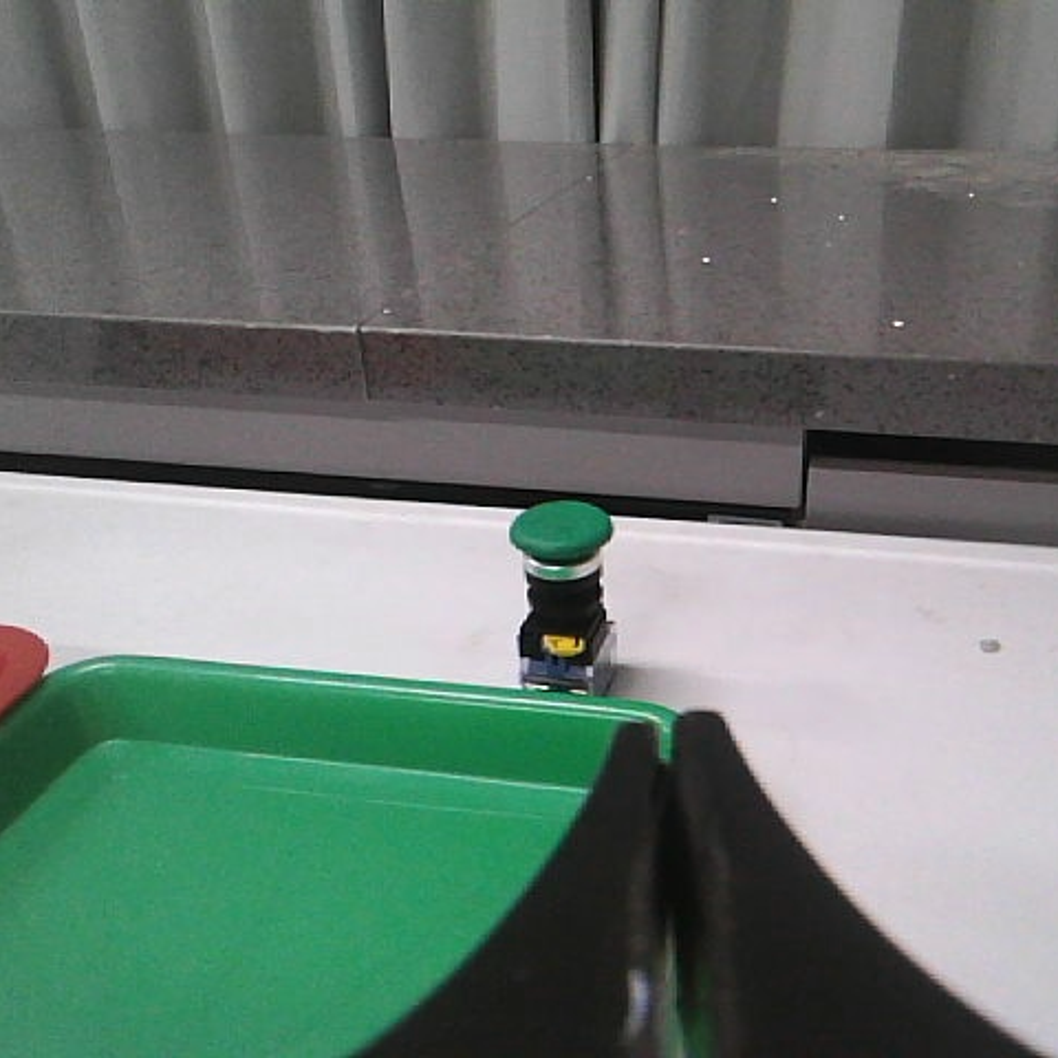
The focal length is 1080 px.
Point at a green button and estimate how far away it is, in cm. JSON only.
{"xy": [565, 530], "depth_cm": 39.7}
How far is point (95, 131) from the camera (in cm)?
108.9
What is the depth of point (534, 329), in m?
0.54
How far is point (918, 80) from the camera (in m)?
0.97
